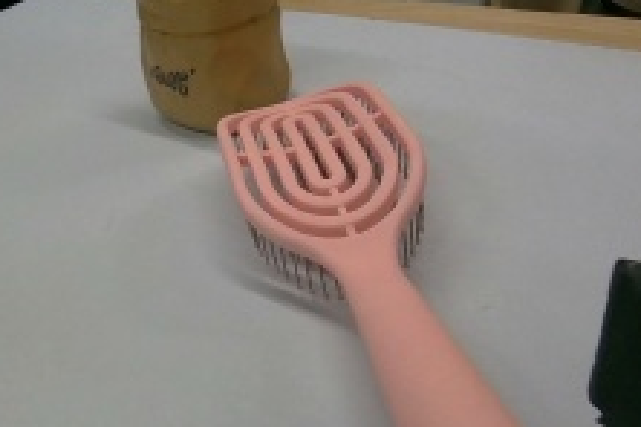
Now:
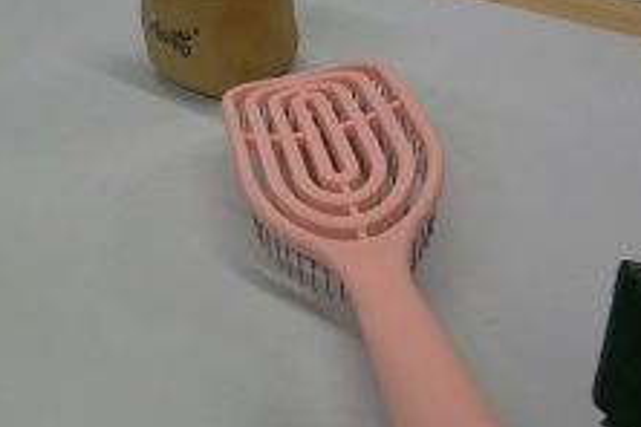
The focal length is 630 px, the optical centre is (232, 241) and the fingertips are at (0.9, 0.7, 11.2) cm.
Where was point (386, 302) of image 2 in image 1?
[376, 289]
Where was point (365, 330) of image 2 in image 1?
[358, 317]
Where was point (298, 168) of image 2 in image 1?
[289, 178]
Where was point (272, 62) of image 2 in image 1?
[266, 95]
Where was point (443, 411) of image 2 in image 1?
[431, 375]
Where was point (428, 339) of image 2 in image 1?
[417, 315]
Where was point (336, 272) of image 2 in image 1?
[328, 268]
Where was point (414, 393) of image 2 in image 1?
[404, 363]
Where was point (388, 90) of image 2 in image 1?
[371, 104]
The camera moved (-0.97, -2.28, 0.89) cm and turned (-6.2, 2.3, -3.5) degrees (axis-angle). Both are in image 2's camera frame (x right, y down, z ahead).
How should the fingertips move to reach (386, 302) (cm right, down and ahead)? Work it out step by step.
Match in image 1: (376, 289)
Lens distortion: small
With the camera's turn undone = (376, 289) rotated by (6.2, -2.3, 3.5) degrees = (348, 228)
Disparity in y = 228 - 302 = -74 px
Pixels from centre = 228 - 241 = -13 px
Depth = (focal length · move down - pixels from centre · move ahead) / disparity = (630 · (-2.28) - (-13) · 0.89) / (-74) = (-1436.4 - (-11.57)) / (-74) = -1424.83 / (-74) = 19.3 cm
Right of the camera = (x - centre x) · depth / focal length = (386 - 232) · 19.3 / 630 = 4.7 cm
Down from the camera = (y - centre y) · depth / focal length = (302 - 241) · 19.3 / 630 = 1.9 cm
From the fingertips = (right, down, depth) - fingertips = (4.7, 1.9, 19.3) - (0.9, 0.7, 11.2) = (3.8, 1.2, 8.1) cm
Would the fingertips close on that exact spot? no
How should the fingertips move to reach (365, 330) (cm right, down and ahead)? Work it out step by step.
Match in image 1: (358, 317)
Lens distortion: small
With the camera's turn undone = (358, 317) rotated by (6.2, -2.3, 3.5) degrees = (328, 255)
Disparity in y = 255 - 330 = -75 px
Pixels from centre = 255 - 241 = 14 px
Depth = (focal length · move down - pixels from centre · move ahead) / disparity = (630 · (-2.28) - 14 · 0.89) / (-75) = (-1436.4 - 12.46) / (-75) = -1448.86 / (-75) = 19.3 cm
Right of the camera = (x - centre x) · depth / focal length = (365 - 232) · 19.3 / 630 = 4.1 cm
Down from the camera = (y - centre y) · depth / focal length = (330 - 241) · 19.3 / 630 = 2.7 cm
From the fingertips = (right, down, depth) - fingertips = (4.1, 2.7, 19.3) - (0.9, 0.7, 11.2) = (3.2, 2.0, 8.1) cm
Would the fingertips close on that exact spot? no
